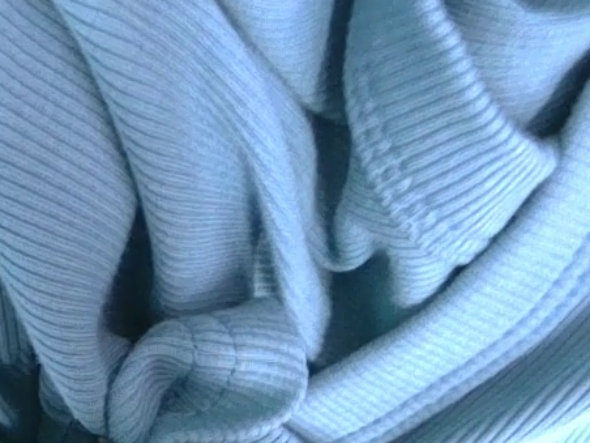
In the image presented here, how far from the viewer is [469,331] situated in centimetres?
13.1

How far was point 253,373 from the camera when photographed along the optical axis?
118 millimetres

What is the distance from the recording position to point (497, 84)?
0.393 feet

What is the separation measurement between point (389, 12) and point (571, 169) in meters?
0.03

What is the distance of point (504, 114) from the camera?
11.4 cm

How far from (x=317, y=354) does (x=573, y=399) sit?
37mm

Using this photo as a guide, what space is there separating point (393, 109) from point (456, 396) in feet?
0.16

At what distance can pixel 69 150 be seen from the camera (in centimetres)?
10.2

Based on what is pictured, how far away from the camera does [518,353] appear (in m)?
0.13

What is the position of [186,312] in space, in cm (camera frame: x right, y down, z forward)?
(-1.5, 1.3, 11.7)

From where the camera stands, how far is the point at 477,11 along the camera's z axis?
117 millimetres

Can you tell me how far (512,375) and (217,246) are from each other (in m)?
0.05

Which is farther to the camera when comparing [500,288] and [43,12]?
[500,288]

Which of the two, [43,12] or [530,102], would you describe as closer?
[43,12]

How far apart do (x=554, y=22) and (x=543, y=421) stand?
5.6cm

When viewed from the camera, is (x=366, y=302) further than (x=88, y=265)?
Yes

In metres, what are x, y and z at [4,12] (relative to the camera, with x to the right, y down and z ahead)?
(-0.033, -0.024, 0.096)

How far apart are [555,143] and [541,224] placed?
0.01 m

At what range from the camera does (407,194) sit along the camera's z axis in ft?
0.38

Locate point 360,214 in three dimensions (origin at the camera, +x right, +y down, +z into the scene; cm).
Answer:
(0.9, -0.1, 12.3)

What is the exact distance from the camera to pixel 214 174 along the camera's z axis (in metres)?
0.11
